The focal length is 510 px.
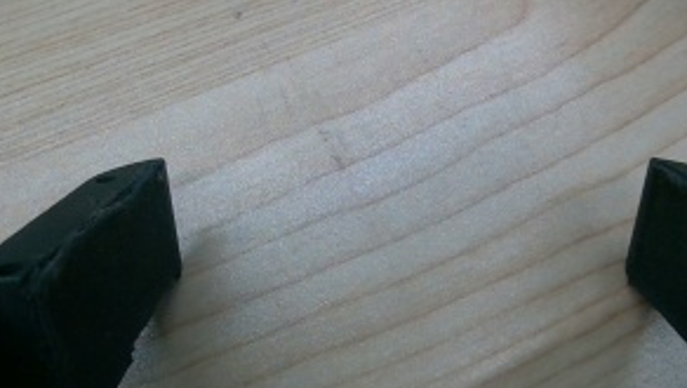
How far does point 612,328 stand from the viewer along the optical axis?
0.10 meters

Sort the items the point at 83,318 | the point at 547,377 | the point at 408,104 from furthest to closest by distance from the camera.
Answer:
the point at 408,104, the point at 547,377, the point at 83,318

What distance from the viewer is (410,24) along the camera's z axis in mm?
130

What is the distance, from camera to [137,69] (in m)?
0.13

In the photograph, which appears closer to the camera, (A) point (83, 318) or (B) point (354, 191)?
(A) point (83, 318)

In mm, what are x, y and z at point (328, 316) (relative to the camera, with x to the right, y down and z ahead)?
(-3, 24, 101)

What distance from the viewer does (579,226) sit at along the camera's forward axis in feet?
0.35

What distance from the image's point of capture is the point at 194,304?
0.340ft

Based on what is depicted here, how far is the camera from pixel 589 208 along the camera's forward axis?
0.358 ft

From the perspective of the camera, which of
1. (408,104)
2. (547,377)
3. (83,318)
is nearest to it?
(83,318)

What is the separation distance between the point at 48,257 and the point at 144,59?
0.254ft

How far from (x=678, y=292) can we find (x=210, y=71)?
10.7 cm

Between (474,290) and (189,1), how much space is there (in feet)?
0.33

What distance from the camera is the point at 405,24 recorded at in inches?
5.12

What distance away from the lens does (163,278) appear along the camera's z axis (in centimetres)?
8.6

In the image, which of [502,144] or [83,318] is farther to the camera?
[502,144]

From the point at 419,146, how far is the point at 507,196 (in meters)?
0.02

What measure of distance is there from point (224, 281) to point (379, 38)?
7.0cm

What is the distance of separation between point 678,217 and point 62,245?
0.289 feet

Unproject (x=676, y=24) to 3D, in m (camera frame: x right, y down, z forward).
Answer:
(0.087, -0.044, 0.129)

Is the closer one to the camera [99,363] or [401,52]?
[99,363]

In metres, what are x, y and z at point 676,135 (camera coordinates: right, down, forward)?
(0.078, -0.014, 0.116)

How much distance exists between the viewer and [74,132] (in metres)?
0.12
